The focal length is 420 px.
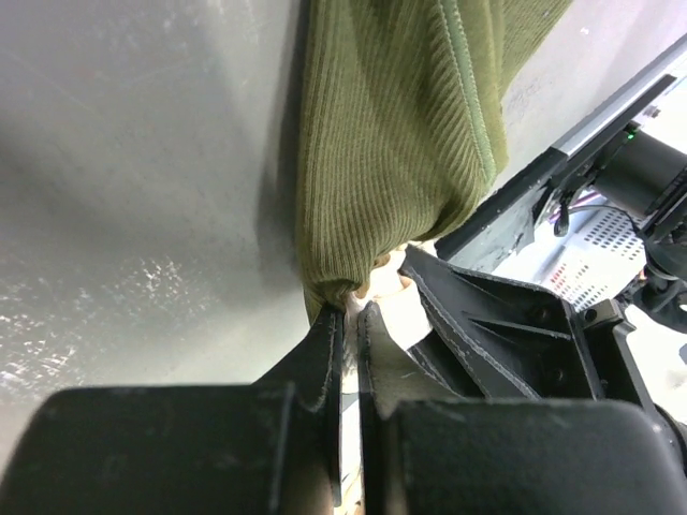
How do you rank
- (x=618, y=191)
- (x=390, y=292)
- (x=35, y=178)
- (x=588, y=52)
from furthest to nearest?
(x=618, y=191)
(x=588, y=52)
(x=390, y=292)
(x=35, y=178)

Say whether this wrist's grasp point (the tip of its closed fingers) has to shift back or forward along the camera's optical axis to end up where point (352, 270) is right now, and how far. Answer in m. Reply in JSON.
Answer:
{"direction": "back", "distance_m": 0.024}

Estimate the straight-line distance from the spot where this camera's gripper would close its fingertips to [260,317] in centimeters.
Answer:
3.4

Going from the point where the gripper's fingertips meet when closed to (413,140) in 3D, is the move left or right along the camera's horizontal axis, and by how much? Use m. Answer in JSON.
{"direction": "right", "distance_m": 0.018}

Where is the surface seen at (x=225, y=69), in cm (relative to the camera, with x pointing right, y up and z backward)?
(-2.3, 3.6, -8.0)

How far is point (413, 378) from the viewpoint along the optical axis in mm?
82

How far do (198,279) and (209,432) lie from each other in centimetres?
8.9

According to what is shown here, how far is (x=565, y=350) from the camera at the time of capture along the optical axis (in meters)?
0.170

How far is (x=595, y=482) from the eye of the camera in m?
0.029

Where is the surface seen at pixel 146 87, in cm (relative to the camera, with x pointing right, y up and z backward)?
(-3.5, 2.9, -7.1)

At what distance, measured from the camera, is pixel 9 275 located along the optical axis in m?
0.076

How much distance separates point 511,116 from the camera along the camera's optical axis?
0.643 ft

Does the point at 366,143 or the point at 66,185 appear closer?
the point at 66,185

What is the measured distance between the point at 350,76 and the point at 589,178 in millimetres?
347

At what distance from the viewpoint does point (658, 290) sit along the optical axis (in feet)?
2.186

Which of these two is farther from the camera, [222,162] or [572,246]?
[572,246]

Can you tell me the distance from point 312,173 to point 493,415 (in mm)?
89

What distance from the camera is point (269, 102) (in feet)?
0.303

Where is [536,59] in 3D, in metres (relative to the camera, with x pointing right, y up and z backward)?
(0.078, 0.083, -0.173)

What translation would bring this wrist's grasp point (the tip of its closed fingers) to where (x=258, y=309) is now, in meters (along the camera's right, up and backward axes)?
(-0.033, 0.001, -0.001)

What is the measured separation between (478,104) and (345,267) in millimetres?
59

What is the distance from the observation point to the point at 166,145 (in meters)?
0.082

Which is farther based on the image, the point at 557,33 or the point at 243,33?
the point at 557,33

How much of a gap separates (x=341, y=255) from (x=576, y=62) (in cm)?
17.6

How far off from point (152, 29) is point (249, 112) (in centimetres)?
2.6

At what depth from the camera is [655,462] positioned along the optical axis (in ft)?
0.100

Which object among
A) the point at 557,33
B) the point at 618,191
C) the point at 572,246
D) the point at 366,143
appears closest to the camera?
the point at 366,143
